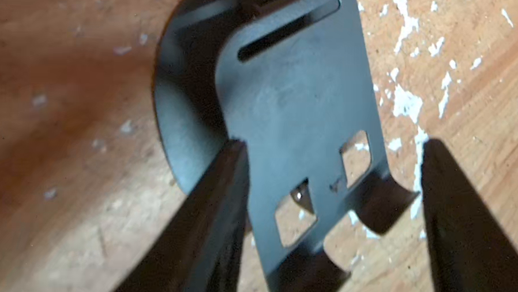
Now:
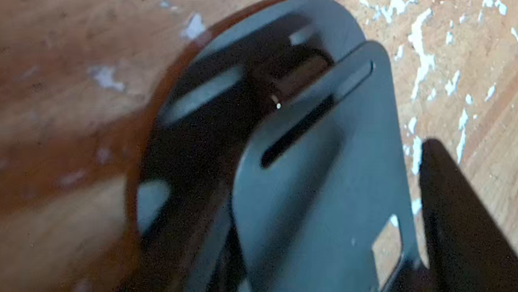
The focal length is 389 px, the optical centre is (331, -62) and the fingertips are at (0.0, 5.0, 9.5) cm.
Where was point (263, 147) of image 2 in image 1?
[239, 44]
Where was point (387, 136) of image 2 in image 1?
[355, 63]
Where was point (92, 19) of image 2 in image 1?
out of view
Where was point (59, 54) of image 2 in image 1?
out of view
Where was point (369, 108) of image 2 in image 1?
[337, 37]
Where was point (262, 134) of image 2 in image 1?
[239, 35]
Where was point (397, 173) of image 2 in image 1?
[365, 97]
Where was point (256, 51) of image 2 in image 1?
out of view
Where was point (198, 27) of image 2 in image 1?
out of view
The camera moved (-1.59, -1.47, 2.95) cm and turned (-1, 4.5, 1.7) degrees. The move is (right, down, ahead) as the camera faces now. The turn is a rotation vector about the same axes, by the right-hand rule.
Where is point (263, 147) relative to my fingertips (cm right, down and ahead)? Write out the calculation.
Same point in image 1: (239, 44)
Lens distortion: small
Corrected for the turn = (239, 44) rotated by (1, -4.5, -1.7) degrees = (210, 42)
Parallax in y = 42 − 147 = -105 px
Pixels from centre = 42 − (-62) = 104 px
Depth = (focal length × move down − pixels from centre × move ahead) / parallax = (389 × (-1.47) − 104 × 2.95) / (-105) = (-571.83 − 306.8) / (-105) = -878.63 / (-105) = 8.4 cm
Right of the camera ≈ -1.5 cm
Down from the camera ≈ 4.2 cm
Offset = (right, down, depth) − fingertips = (-1.5, 4.2, 8.4) − (0.0, 5.0, 9.5) = (-1.5, -0.8, -1.1) cm
Between the fingers? maybe
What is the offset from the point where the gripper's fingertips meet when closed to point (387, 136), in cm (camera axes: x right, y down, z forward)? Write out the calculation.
Same point in image 1: (355, 63)
Lens distortion: small
Corrected for the turn = (355, 63) rotated by (1, -4.5, -1.7) degrees = (328, 55)
Parallax in y = 55 − 136 = -81 px
Pixels from centre = 55 − (-62) = 117 px
Depth = (focal length × move down − pixels from centre × move ahead) / parallax = (389 × (-1.47) − 117 × 2.95) / (-81) = (-571.83 − 345.15) / (-81) = -916.98 / (-81) = 11.3 cm
Right of the camera ≈ 1.6 cm
Down from the camera ≈ 5.4 cm
Offset = (right, down, depth) − fingertips = (1.6, 5.4, 11.3) − (0.0, 5.0, 9.5) = (1.6, 0.4, 1.8) cm
Between the fingers? maybe
